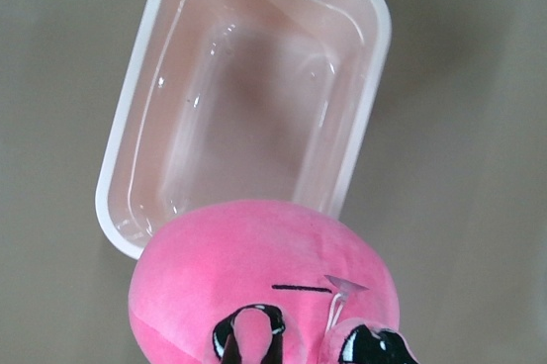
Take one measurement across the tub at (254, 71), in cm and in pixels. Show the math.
Real size ≈ 23.4 cm
Opposite edges: (124, 83), (359, 147)
Size in the image = sqrt((359 - 124)^2 + (147 - 83)^2) = 244 px
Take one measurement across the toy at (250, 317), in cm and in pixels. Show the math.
Real size ≈ 15.3 cm
Opposite edges: (132, 328), (398, 305)
Size in the image = sqrt((398 - 132)^2 + (328 - 305)^2) = 267 px
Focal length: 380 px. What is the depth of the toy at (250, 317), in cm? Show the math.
Distance from the camera = focal length * real size / size in the image = 380 * 15.3 / 267 = 21.8 cm
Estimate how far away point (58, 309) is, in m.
0.515
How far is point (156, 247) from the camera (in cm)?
24.0
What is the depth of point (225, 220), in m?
0.243
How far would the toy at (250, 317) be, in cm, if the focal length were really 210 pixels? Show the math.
Distance from the camera = focal length * real size / size in the image = 210 * 15.3 / 267 = 12.0 cm
